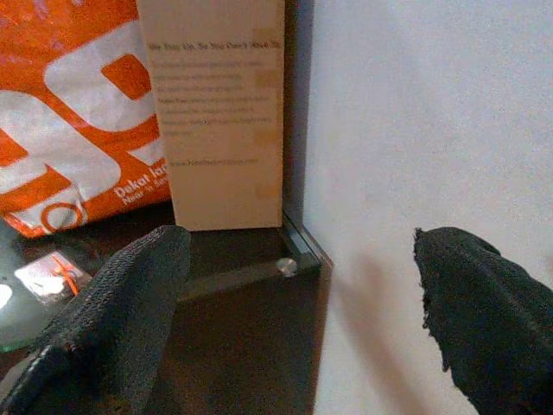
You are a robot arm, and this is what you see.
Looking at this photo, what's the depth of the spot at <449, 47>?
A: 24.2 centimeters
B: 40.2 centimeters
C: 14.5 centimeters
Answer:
A
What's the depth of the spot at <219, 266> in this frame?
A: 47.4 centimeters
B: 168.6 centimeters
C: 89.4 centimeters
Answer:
A
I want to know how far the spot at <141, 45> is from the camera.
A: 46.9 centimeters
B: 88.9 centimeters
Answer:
A
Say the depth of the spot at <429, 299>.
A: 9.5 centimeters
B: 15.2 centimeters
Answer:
A
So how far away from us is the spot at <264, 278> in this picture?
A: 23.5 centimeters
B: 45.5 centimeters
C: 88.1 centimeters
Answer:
B
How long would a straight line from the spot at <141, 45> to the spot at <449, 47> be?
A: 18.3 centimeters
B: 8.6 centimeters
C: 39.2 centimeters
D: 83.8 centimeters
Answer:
C
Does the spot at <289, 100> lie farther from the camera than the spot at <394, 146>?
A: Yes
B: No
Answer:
A
